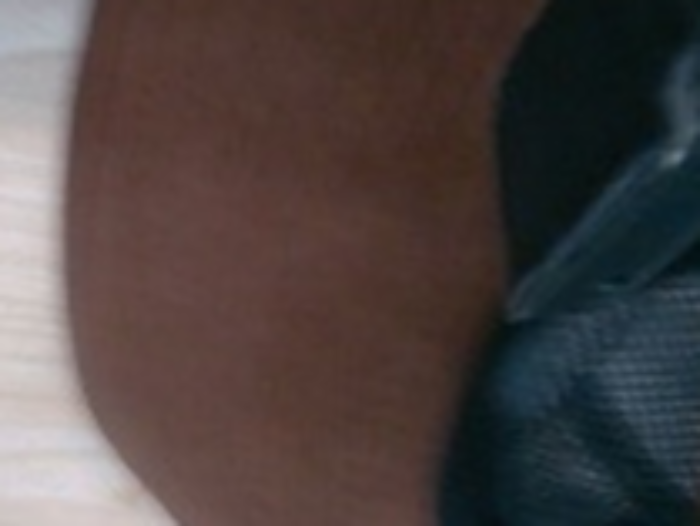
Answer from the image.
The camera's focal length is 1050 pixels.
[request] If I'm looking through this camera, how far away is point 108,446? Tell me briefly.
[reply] About 25.2 centimeters from the camera.
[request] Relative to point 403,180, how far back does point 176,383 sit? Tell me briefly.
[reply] By about 3.4 centimeters.
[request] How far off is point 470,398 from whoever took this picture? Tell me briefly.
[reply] About 18.3 centimeters.
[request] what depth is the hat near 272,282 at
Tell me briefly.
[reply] It's roughly 19.9 centimeters from the lens.
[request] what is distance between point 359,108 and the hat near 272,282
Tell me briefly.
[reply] That's roughly 3.7 centimeters.
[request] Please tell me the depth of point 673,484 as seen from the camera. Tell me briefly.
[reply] Looks like 22.9 centimeters.
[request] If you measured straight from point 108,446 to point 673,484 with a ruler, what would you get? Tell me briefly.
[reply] Just about 12.8 centimeters.
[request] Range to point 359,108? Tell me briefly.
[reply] Its depth is about 18.3 centimeters.
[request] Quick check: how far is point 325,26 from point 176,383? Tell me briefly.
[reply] About 8.1 centimeters apart.
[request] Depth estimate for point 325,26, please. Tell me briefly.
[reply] 18.1 centimeters or so.
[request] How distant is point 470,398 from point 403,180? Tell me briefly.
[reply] Roughly 3.9 centimeters.
